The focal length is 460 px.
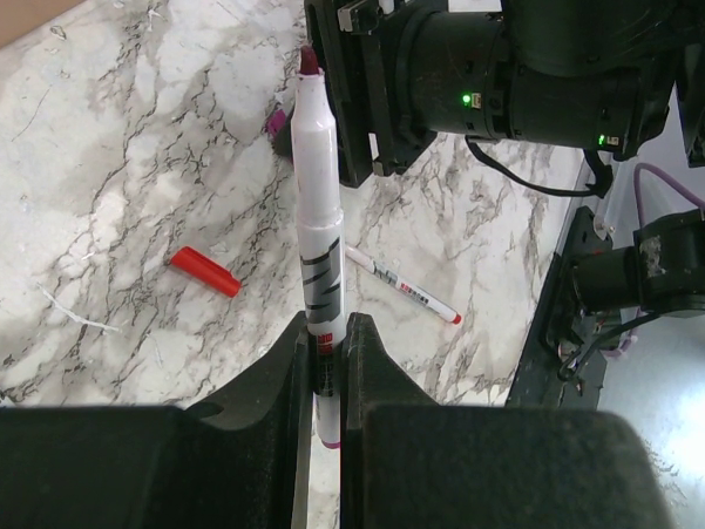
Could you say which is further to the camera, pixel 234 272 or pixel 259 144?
pixel 259 144

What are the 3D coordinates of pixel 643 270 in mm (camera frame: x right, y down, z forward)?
(271, 5, 423)

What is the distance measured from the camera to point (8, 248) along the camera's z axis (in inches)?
8.60

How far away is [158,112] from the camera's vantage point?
0.897ft

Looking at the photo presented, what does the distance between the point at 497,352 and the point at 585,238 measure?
21.1cm

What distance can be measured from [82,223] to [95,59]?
9.7 cm

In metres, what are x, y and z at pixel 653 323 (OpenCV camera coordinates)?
(0.395, 0.077, 0.595)

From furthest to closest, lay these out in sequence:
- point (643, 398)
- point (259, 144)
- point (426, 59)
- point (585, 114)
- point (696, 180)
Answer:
point (696, 180), point (643, 398), point (259, 144), point (426, 59), point (585, 114)

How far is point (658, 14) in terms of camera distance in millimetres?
146

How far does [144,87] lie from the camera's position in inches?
10.69

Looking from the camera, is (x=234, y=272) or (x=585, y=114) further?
(x=234, y=272)

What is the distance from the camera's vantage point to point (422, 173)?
398 mm

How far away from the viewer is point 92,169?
246mm

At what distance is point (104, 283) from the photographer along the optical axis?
239mm

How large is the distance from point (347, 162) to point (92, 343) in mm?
164

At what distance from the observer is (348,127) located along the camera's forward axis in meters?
0.24

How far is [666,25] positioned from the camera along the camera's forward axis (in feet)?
0.50

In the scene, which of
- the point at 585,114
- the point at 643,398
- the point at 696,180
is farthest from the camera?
the point at 696,180

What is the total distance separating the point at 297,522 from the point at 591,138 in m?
0.19

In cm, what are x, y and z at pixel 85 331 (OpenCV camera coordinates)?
(-13.4, 3.4, 23.0)

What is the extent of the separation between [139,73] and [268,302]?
156 mm

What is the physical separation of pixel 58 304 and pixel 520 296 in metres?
0.38

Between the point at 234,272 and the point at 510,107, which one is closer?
the point at 510,107
